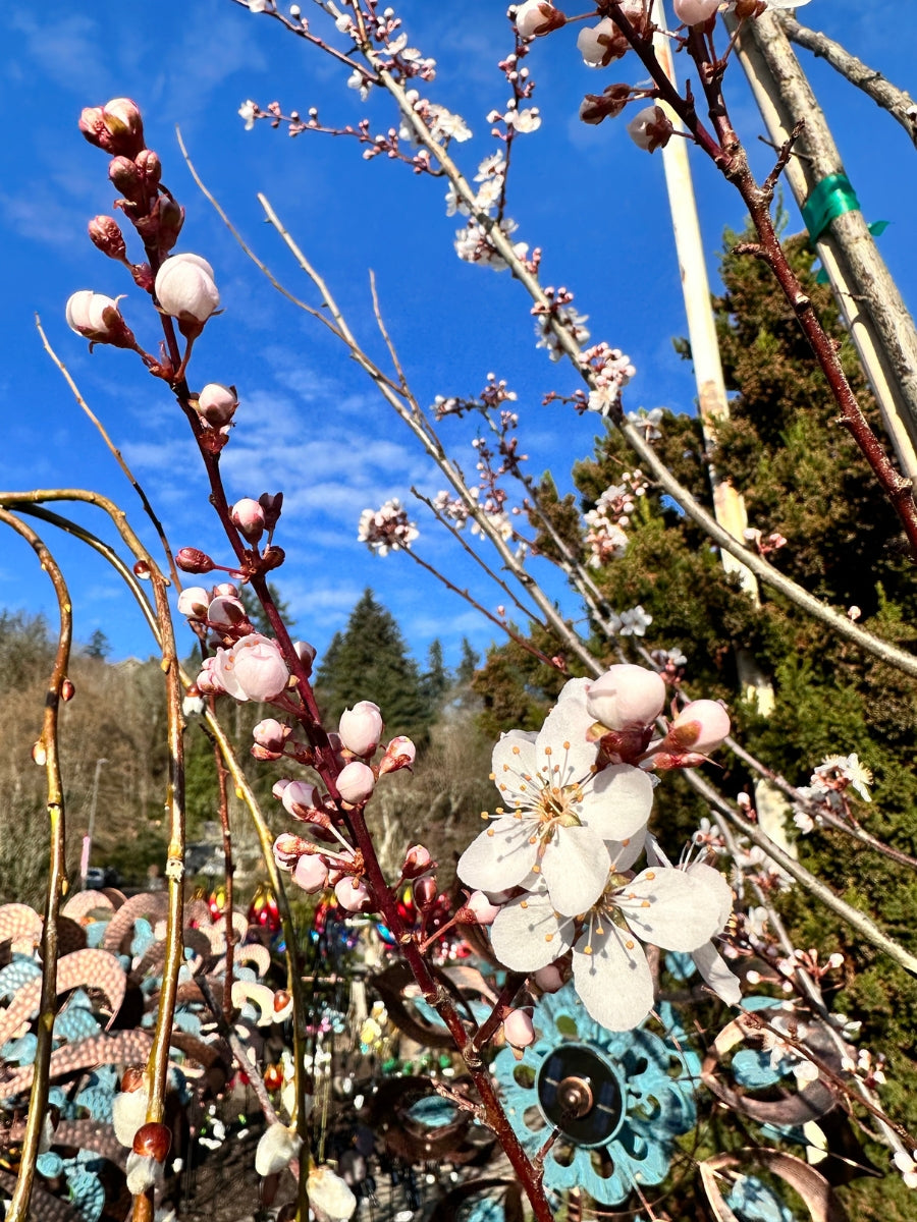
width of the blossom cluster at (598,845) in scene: 3.9 centimeters
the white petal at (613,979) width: 0.8 centimeters
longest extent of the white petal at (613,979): 1.2 centimeters
